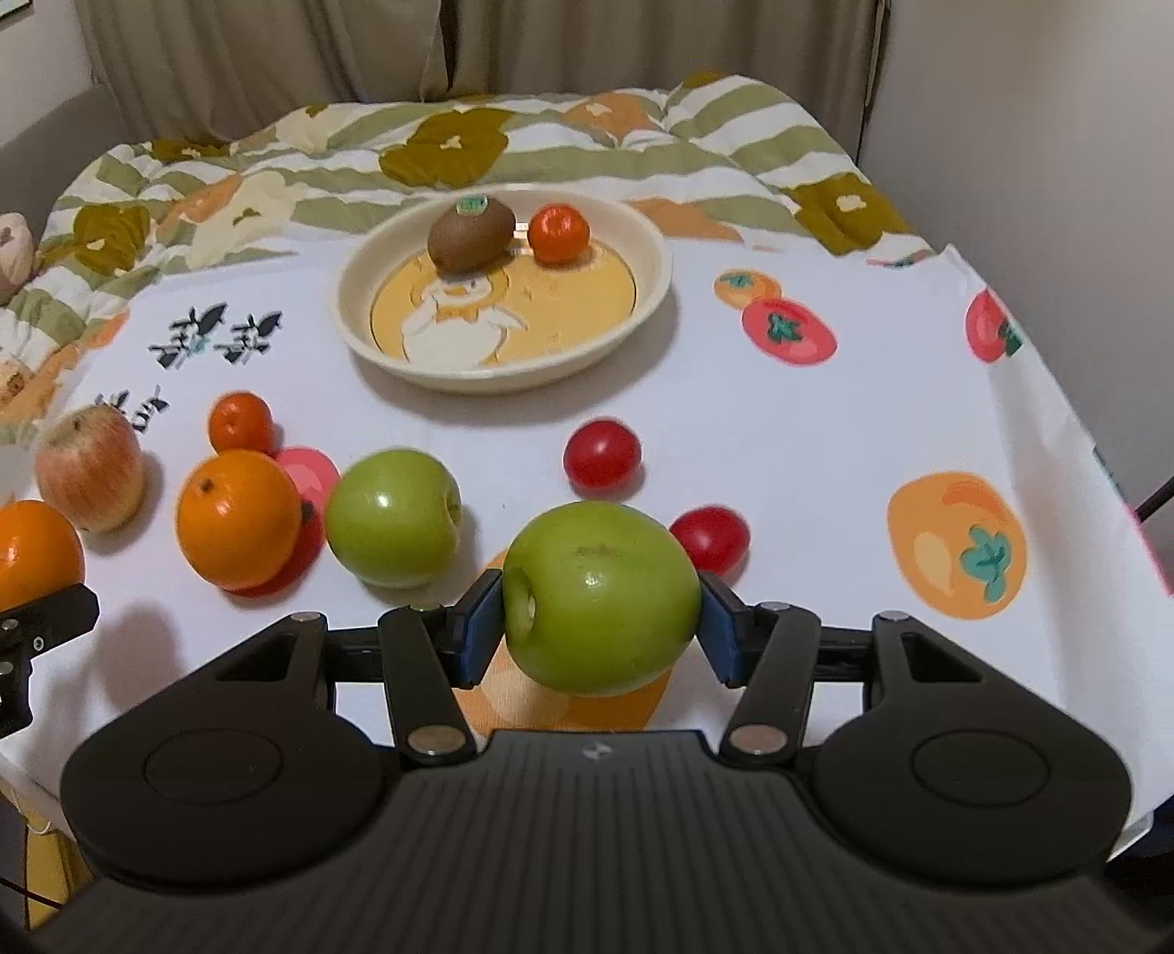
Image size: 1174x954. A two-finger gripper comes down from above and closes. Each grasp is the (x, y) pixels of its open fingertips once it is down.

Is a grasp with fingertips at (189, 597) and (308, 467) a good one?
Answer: Yes

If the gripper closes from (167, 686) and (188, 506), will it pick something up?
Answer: No

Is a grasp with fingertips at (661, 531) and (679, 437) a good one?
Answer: No

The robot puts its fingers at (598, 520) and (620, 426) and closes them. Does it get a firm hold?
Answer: Yes

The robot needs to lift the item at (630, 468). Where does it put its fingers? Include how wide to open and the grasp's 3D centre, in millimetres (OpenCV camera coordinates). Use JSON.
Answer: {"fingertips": [[541, 467], [663, 470]], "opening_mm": 53, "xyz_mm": [4, 8, 237]}

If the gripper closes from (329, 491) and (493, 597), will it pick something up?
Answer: Yes

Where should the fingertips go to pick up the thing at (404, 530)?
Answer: [[321, 582], [483, 485]]

